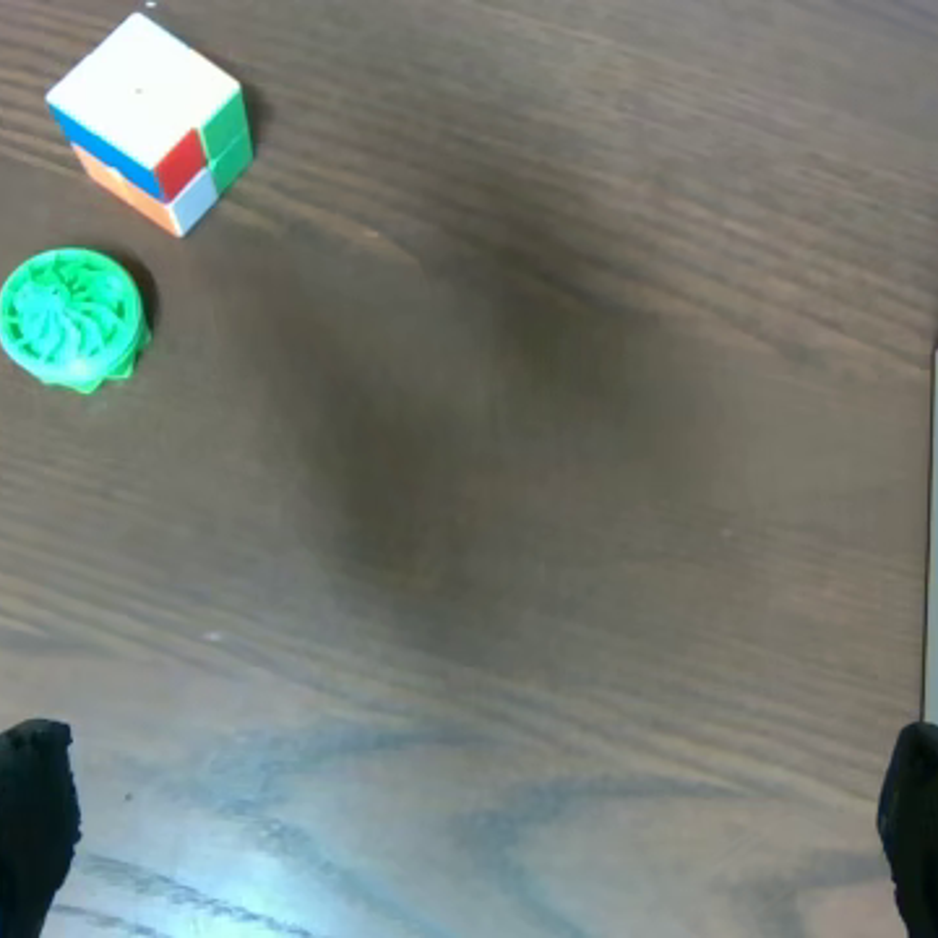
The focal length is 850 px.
Would the hand remain short of the colourful cube at [144, 102] following a 10 centimeters forward move along its axis? Answer: yep
If the gripper were to line up with the green round toy at [71, 324], would it shift left or right? Answer: left
Quick check: fingertips to the green round toy at [71, 324], along the approach axis, how far in cm? Roughly is fine. Digits only. Answer: 23
Q: lateral offset of the colourful cube at [144, 102] from the end effector's fingertips. Use cm. Roughly is fine. Answer: left by 12
up or down, gripper frame, gripper line to the colourful cube at [144, 102], how far
Use cm. Roughly is fine. Answer: up by 6
